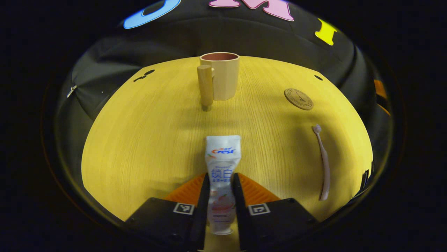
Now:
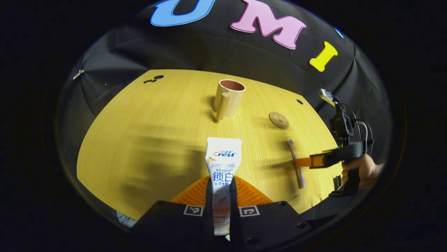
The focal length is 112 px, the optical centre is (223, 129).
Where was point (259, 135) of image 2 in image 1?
[272, 122]
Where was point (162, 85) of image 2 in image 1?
[152, 79]
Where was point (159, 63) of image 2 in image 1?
[149, 59]
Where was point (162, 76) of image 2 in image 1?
[153, 70]
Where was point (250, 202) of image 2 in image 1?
on the gripper
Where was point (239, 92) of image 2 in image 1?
[227, 61]
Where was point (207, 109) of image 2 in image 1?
[196, 94]
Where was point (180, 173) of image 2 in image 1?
[156, 183]
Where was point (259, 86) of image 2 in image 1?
[267, 62]
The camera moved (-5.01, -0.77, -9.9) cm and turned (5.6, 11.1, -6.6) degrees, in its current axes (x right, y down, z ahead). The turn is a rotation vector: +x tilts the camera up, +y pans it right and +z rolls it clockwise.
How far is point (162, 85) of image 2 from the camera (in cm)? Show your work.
Same point in image 1: (152, 79)
Lens distortion: too large to triangulate
Depth by eye ≈ 38.2 cm
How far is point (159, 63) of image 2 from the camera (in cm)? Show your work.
Same point in image 1: (149, 59)
Lens distortion: too large to triangulate
Depth by eye ≈ 43.7 cm
